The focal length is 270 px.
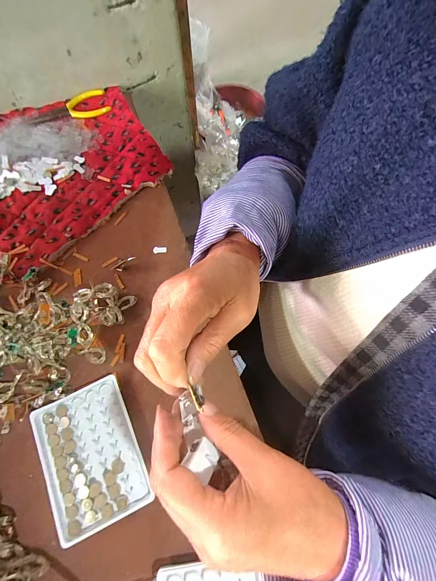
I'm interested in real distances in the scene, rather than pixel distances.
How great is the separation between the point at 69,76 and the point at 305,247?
1.481ft

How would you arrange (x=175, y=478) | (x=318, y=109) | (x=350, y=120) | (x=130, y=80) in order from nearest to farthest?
(x=175, y=478) → (x=350, y=120) → (x=318, y=109) → (x=130, y=80)

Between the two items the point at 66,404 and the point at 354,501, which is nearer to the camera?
the point at 354,501

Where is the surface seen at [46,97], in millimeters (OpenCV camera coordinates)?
(-271, -306, 423)

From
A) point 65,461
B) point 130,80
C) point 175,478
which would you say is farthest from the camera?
point 130,80

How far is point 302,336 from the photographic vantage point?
1.112ft

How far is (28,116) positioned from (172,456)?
1.723ft

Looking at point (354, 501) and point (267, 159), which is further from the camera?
point (267, 159)

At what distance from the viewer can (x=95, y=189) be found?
1.245 feet

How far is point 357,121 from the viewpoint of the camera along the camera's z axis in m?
0.184

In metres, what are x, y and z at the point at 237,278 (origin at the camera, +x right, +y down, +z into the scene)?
(0.014, -0.009, 0.201)

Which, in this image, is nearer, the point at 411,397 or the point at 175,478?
the point at 175,478

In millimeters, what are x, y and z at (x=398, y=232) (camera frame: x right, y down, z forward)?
(133, -43, 197)

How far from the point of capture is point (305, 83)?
246 mm

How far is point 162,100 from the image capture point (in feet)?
1.645

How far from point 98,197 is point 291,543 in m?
0.409

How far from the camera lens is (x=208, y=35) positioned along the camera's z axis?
1.332 metres

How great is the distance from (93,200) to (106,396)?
26.0cm

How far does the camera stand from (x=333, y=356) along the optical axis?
0.284 m

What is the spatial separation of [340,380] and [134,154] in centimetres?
39.8

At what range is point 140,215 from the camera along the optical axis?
14.45 inches

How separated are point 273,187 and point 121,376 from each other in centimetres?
26.3

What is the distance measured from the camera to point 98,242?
35.7 cm
